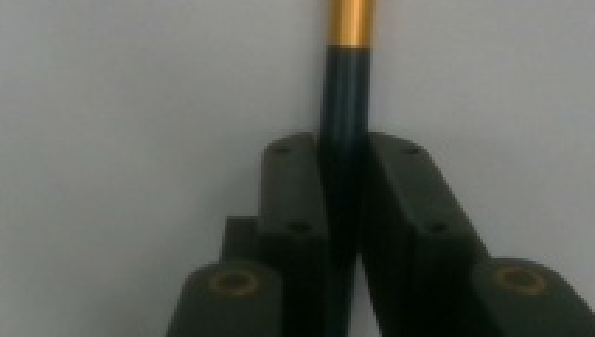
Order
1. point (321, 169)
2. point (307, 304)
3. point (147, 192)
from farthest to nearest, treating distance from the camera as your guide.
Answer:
point (147, 192)
point (321, 169)
point (307, 304)

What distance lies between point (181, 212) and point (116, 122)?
20mm

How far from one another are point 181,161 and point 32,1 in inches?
1.50

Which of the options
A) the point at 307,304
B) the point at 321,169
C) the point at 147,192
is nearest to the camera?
the point at 307,304

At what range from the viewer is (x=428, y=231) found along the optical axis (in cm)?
7.1

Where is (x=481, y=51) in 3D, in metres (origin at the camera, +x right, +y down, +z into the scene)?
(0.032, -0.020, 0.106)

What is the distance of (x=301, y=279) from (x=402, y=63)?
1.99 inches

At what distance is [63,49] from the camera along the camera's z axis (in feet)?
0.348

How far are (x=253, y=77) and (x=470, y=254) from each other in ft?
0.172

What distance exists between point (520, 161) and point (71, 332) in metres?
0.091

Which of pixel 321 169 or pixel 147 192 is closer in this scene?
pixel 321 169

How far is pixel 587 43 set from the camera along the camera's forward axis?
4.17 inches

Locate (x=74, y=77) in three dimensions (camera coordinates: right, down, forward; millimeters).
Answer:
(-40, -16, 107)

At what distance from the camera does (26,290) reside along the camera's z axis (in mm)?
118

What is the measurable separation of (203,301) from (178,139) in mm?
53

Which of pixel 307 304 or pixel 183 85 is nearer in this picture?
pixel 307 304

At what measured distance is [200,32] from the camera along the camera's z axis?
0.346 feet

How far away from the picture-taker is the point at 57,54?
0.349 ft

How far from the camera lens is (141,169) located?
0.366 ft

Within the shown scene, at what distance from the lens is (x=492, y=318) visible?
62 mm

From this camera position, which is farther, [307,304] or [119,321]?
[119,321]

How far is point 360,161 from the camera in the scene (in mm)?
92

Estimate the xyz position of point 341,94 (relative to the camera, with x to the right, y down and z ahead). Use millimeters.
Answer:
(6, -11, 92)
